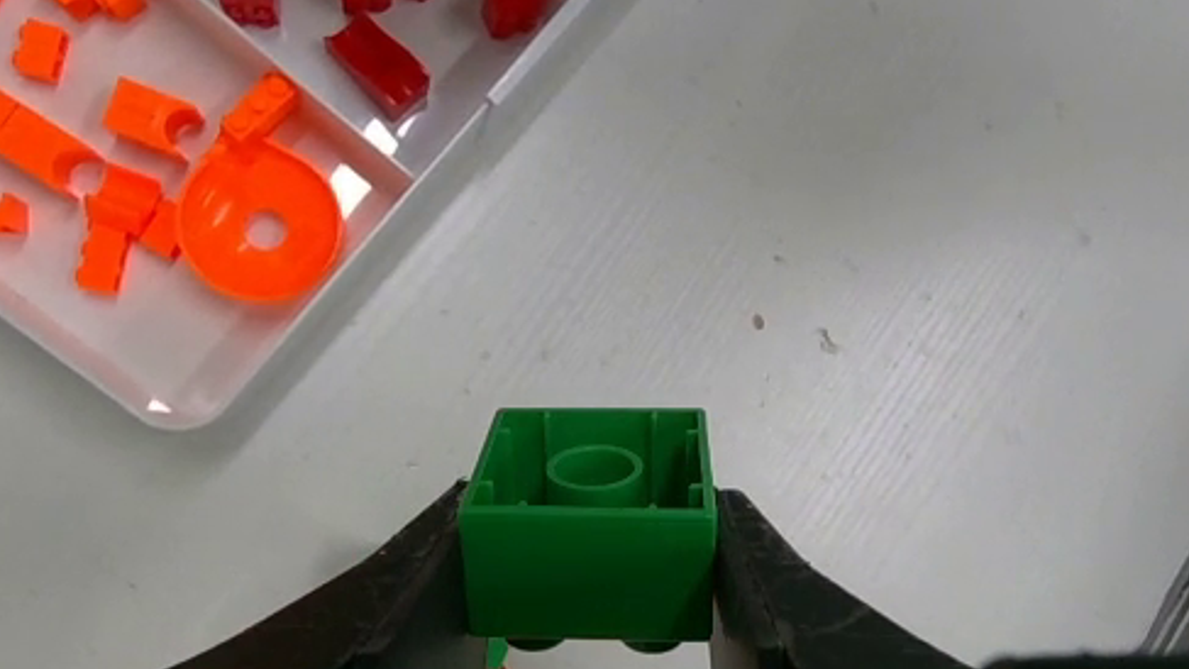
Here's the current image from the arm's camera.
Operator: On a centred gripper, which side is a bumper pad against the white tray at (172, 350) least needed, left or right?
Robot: right
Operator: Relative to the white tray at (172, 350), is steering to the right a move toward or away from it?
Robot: away from
